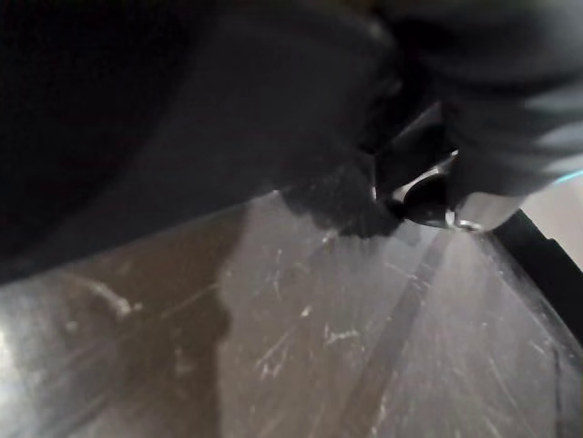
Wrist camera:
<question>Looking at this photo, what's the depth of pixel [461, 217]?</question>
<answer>The depth is 3.6 inches.</answer>
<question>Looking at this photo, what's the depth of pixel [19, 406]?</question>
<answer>The depth is 1.6 inches.</answer>
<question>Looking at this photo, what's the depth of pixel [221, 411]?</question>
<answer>The depth is 2.2 inches.</answer>
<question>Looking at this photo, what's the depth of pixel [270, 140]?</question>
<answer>The depth is 2.8 inches.</answer>
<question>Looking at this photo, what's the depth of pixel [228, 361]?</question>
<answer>The depth is 2.4 inches.</answer>
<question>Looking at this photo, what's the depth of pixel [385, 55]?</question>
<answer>The depth is 2.5 inches.</answer>
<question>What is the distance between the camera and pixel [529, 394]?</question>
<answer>It's about 5.0 inches away.</answer>
